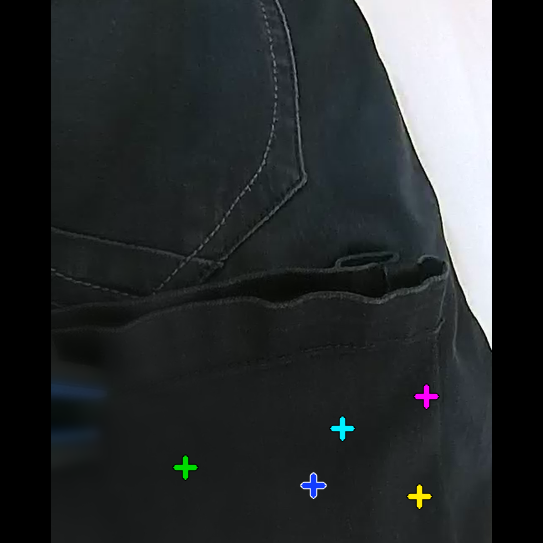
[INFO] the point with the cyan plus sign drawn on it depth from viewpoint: 16 centimetres
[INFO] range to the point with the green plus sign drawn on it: 13 centimetres
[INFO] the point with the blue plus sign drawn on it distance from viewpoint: 15 centimetres
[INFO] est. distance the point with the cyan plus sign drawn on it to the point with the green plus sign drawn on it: 5 centimetres
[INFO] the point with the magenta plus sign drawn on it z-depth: 18 centimetres
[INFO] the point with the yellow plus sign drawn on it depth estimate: 17 centimetres
